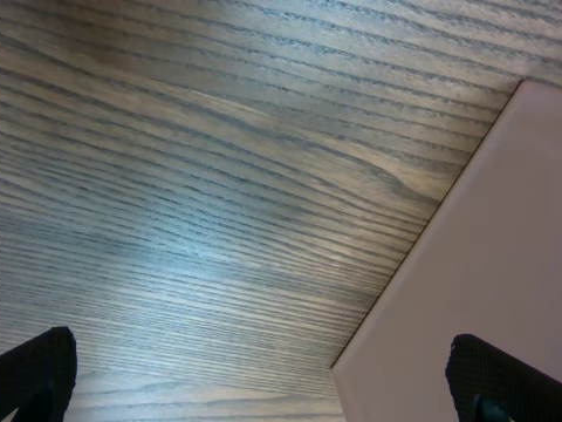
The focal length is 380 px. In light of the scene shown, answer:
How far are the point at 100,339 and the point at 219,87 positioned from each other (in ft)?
0.48

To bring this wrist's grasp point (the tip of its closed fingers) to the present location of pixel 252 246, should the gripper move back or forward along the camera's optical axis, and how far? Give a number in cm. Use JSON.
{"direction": "forward", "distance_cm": 8.5}

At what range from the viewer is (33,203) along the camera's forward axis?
152 mm

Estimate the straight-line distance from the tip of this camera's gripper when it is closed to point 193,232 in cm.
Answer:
8.7

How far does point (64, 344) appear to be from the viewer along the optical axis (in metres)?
0.09

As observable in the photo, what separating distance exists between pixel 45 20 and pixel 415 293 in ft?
0.60

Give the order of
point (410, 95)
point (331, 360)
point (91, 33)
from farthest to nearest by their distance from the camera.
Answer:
point (331, 360) → point (410, 95) → point (91, 33)

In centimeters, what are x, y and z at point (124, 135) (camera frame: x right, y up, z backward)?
(-6.0, 2.9, -14.4)

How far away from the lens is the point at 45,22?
0.12 m

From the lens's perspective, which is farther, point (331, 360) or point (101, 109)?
point (331, 360)

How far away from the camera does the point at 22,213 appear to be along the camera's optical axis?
6.03 inches

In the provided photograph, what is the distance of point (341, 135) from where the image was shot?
159mm

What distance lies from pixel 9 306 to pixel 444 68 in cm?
22.1

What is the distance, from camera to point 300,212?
17.5 cm

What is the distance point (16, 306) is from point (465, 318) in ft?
0.66

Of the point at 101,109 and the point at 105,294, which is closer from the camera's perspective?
the point at 101,109

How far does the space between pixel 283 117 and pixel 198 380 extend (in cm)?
16.4

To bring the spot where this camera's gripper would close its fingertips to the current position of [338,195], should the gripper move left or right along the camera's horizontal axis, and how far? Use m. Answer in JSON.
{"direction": "right", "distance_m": 0.031}

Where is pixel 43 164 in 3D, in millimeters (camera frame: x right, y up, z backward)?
(-93, 18, -145)

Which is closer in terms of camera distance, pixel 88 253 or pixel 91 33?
pixel 91 33

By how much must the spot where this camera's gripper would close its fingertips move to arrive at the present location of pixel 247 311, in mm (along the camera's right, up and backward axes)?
(-13, -19, -107)

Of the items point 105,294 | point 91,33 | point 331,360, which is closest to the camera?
point 91,33

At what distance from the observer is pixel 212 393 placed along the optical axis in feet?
0.76

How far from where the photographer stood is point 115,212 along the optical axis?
0.16 metres

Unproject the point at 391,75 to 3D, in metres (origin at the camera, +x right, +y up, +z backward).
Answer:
(0.043, 0.053, -0.150)

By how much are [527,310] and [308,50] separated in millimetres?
116

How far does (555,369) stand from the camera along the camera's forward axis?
11.3 cm
